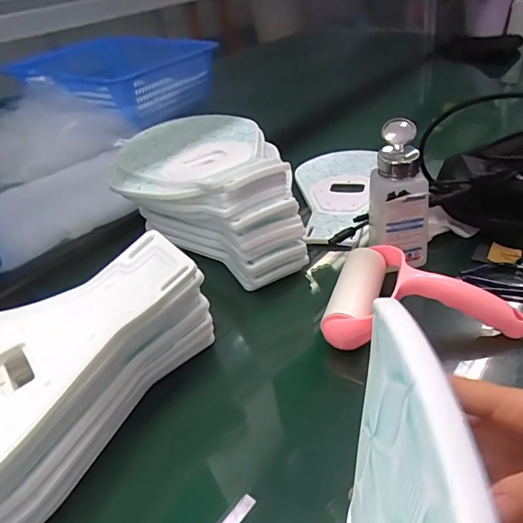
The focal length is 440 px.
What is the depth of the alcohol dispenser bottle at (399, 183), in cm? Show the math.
Opposite edges: (410, 120), (407, 263)
Physical size ≈ 15.0 cm
Size in the image = √((410 − 407)² + (263 − 120)²) = 143 px
Depth = focal length × physical size ÷ size in the image = 440 × 15.0 ÷ 143 = 46.2 cm
